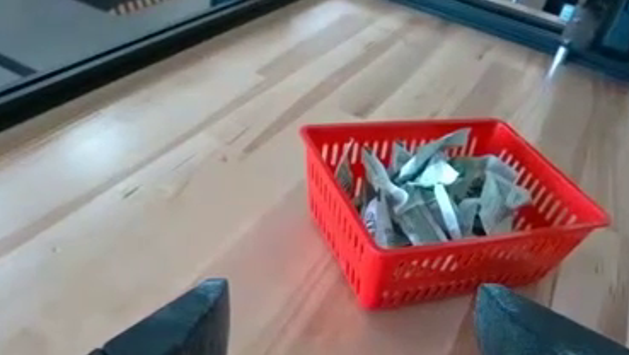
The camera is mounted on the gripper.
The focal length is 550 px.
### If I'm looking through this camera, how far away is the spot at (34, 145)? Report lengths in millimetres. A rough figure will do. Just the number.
364

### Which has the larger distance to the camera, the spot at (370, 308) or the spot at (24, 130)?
spot at (24, 130)

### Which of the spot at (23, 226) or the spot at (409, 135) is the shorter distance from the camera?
spot at (23, 226)

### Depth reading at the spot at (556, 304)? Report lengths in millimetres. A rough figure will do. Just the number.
324

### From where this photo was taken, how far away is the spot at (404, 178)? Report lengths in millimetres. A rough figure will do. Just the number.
324

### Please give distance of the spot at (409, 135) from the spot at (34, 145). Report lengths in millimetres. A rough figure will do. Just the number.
248

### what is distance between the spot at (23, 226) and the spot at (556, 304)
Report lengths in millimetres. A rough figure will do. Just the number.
311

